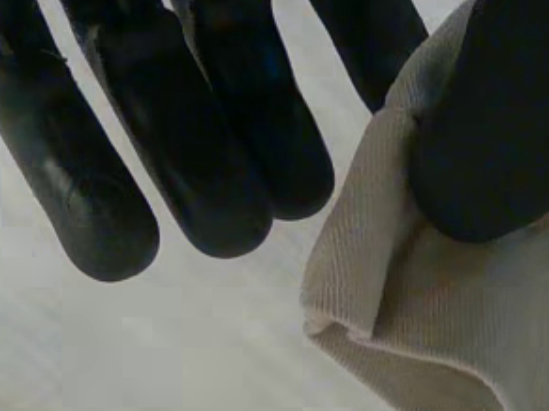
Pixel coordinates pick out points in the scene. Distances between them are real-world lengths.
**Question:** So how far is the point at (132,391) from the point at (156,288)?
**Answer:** 8.0 cm

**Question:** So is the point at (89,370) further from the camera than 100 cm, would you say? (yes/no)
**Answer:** No

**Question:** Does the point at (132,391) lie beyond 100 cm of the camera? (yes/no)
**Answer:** No

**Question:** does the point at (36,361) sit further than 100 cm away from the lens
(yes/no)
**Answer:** No

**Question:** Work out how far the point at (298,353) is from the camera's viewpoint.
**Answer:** 56.6 cm

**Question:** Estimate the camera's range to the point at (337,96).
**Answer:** 61.8 cm

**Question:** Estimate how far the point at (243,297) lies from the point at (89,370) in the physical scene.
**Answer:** 12.7 cm

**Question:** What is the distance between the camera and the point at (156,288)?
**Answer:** 56.6 cm

